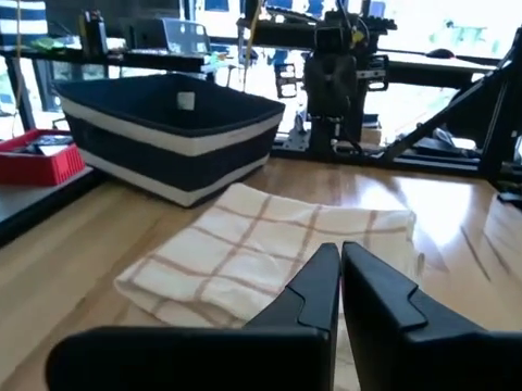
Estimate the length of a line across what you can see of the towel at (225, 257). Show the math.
Physical size ≈ 28.0 cm
Endpoints: (119, 291), (381, 210)
Apparent size = √((381 − 119)² + (291 − 210)²) = 274 px
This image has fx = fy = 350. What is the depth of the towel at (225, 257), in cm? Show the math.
Depth = focal length × physical size / apparent size = 350 × 28.0 / 274 = 35.8 cm
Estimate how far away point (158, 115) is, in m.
0.74
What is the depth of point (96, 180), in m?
0.59
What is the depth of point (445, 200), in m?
0.63
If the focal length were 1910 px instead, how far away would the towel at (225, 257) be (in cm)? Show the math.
Depth = focal length × physical size / apparent size = 1910 × 28.0 / 274 = 195.2 cm
